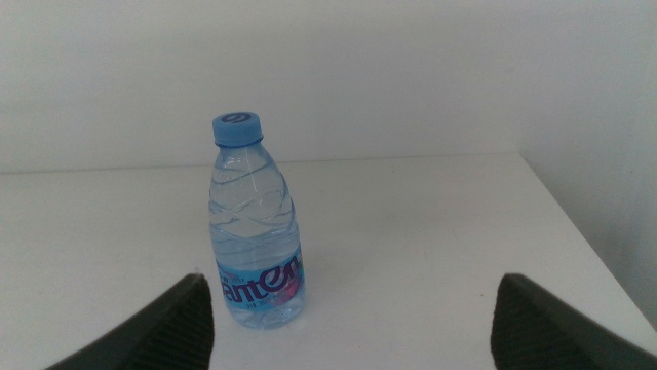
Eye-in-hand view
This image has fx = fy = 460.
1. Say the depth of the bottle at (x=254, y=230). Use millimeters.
325 mm
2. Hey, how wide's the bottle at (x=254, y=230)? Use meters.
0.061 m
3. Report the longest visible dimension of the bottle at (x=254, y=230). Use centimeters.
16.7 cm
